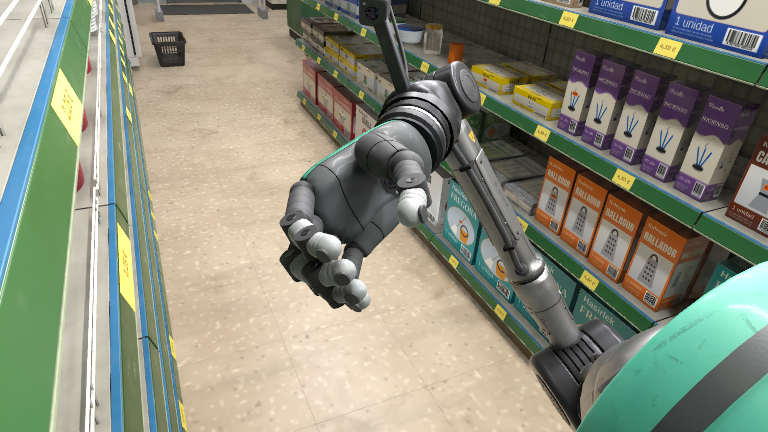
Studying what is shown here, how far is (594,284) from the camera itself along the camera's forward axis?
4.982 ft

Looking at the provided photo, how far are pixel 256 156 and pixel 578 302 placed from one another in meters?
2.27

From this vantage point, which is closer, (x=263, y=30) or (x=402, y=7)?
(x=402, y=7)

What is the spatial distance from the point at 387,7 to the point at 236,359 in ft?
5.54

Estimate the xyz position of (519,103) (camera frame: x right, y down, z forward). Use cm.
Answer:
(46.3, -38.5, 175.4)

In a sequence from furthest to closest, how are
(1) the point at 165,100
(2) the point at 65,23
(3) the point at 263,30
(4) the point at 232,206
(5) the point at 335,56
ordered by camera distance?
1. (3) the point at 263,30
2. (1) the point at 165,100
3. (5) the point at 335,56
4. (4) the point at 232,206
5. (2) the point at 65,23

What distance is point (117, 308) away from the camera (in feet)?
1.83

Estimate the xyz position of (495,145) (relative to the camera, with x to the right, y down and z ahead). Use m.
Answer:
(0.478, -0.302, 2.199)

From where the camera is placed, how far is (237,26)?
6.49m

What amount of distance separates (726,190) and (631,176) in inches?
8.84

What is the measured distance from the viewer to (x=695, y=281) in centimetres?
140.4

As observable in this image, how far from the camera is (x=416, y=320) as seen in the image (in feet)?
6.79

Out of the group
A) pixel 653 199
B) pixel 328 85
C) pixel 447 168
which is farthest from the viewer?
pixel 328 85

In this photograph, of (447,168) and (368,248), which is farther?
(447,168)

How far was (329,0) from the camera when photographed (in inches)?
126.00

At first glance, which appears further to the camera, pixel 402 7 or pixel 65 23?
pixel 402 7

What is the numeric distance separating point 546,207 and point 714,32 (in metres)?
0.73

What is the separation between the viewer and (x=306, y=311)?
2.08 m

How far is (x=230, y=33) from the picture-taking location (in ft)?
20.14

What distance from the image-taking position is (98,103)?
1.01 m

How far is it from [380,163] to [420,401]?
155.8cm

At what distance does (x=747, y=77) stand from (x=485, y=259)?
1.21 meters

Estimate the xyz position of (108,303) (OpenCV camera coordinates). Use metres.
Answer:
(-0.304, 0.097, 0.566)
